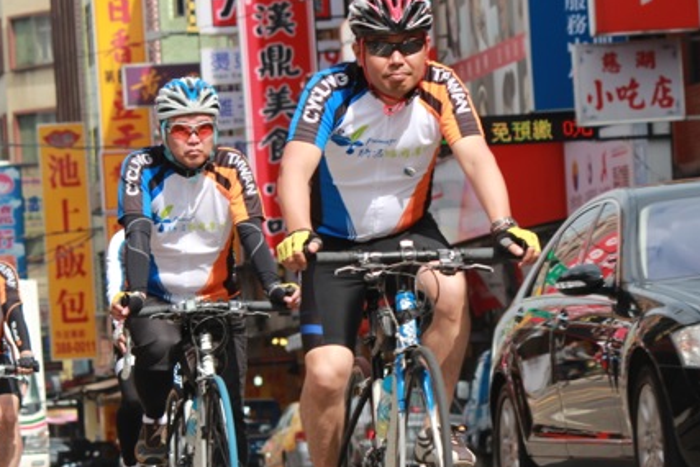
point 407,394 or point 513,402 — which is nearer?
point 407,394

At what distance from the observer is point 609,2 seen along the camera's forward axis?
2897 cm

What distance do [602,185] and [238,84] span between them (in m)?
17.2

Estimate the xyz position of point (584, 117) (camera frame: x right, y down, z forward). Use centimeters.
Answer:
(256, -127, 2977)

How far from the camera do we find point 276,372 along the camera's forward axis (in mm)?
65511

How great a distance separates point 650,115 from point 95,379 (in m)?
46.6

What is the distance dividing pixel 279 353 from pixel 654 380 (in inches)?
1985

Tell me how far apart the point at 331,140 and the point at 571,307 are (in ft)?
16.0

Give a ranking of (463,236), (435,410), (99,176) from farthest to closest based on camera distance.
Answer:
(99,176), (463,236), (435,410)

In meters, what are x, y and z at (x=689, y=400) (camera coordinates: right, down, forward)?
(1.50, 0.74, 11.99)

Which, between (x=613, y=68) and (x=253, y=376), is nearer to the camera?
(x=613, y=68)

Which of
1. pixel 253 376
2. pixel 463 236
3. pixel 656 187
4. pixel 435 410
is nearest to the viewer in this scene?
pixel 435 410

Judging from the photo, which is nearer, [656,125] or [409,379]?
[409,379]

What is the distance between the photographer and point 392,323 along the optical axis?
28.1 feet

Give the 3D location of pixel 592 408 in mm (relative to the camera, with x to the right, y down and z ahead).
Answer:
(1187, 859, 13305)

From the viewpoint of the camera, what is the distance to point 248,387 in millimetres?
65742

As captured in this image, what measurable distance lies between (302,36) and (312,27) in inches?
10.4

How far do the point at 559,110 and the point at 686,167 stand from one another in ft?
6.38

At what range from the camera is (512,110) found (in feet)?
115

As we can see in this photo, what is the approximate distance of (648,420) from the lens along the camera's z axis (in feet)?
41.2

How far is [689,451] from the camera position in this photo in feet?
39.4

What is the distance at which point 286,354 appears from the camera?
2463 inches

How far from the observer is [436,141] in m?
9.07
